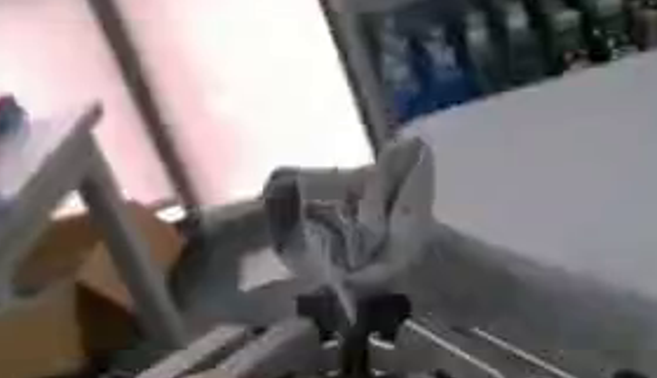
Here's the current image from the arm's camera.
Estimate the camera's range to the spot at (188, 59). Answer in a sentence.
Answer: The spot at (188, 59) lies at roughly 2.02m from the camera.
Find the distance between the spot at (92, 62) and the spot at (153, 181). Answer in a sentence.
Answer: The vector from the spot at (92, 62) to the spot at (153, 181) has a length of 0.38m.
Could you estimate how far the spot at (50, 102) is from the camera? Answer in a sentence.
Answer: The distance from the camera to the spot at (50, 102) comes out to 2.11m.
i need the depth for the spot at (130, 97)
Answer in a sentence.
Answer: Relative to the camera, the spot at (130, 97) sits at a depth of 2.06m.
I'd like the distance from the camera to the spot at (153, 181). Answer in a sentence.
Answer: The depth of the spot at (153, 181) is 2.20m.
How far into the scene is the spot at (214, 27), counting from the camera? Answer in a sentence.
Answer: From the lens, the spot at (214, 27) is about 1.98m away.
